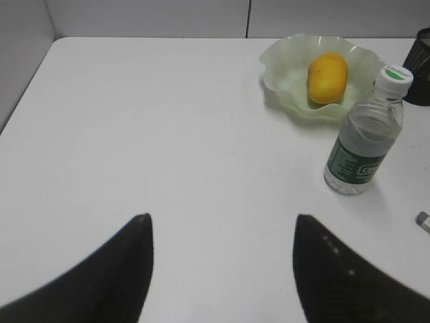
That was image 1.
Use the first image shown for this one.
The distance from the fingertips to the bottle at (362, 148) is 297 millimeters.
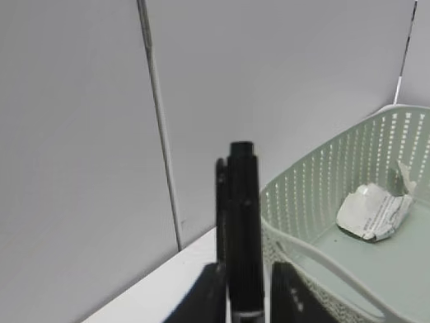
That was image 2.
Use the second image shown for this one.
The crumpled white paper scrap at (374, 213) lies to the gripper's right.
